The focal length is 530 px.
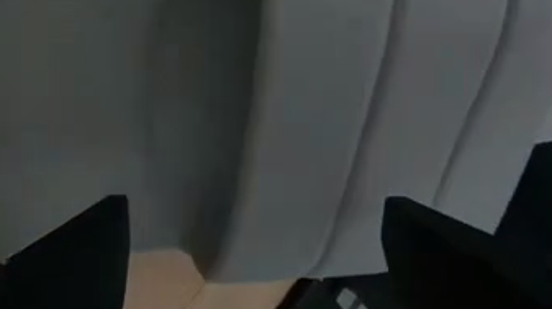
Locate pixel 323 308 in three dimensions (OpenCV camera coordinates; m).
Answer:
(0.020, 0.069, 0.247)

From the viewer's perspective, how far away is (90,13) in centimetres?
10.5

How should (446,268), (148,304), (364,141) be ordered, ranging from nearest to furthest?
(446,268) → (364,141) → (148,304)

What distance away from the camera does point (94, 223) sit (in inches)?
3.45

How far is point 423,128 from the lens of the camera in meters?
0.115

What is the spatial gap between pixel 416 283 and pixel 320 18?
49 millimetres

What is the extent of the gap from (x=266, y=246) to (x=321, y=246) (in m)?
0.014

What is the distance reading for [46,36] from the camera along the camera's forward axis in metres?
0.102

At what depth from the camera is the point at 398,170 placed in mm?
119

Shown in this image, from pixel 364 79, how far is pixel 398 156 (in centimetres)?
2.3

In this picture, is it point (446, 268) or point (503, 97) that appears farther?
point (503, 97)

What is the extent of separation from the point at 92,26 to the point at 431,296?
3.25 inches

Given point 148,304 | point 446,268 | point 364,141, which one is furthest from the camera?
point 148,304

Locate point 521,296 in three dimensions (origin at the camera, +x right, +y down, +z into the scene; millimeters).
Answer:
(30, 18, 71)

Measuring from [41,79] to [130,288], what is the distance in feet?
0.275

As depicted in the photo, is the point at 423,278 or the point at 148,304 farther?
the point at 148,304

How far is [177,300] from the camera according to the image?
0.604ft

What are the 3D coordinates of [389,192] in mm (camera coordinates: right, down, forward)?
(24, 8, 121)

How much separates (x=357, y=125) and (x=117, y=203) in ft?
0.161

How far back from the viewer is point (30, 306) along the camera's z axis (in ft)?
0.197

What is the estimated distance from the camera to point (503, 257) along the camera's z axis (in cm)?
8.1

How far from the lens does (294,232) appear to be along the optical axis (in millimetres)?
117

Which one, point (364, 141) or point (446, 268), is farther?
point (364, 141)
